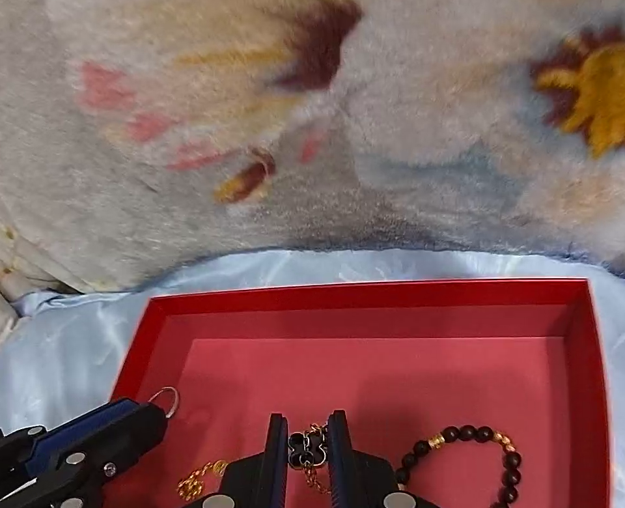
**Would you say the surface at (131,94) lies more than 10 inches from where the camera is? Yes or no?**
No.

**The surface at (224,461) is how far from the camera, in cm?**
Estimated at 20.1 centimeters.

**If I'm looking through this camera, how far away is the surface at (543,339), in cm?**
The surface at (543,339) sits about 18.3 centimeters away.

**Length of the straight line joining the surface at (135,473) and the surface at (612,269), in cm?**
The distance is about 32.0 centimeters.

